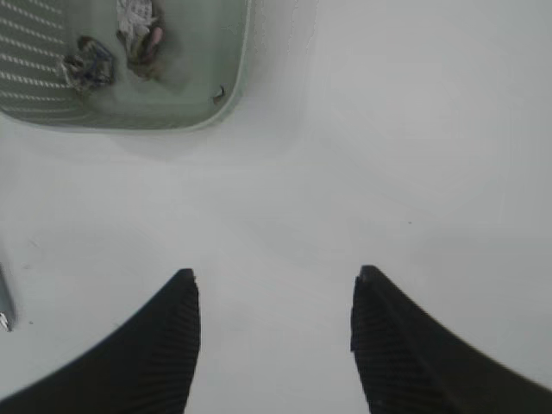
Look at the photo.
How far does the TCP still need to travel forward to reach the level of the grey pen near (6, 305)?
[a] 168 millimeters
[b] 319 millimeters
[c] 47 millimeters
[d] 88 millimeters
[a] 168 millimeters
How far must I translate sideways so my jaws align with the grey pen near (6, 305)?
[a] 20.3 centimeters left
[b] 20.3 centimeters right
[a] 20.3 centimeters left
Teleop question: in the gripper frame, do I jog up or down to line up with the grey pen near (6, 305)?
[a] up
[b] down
[b] down
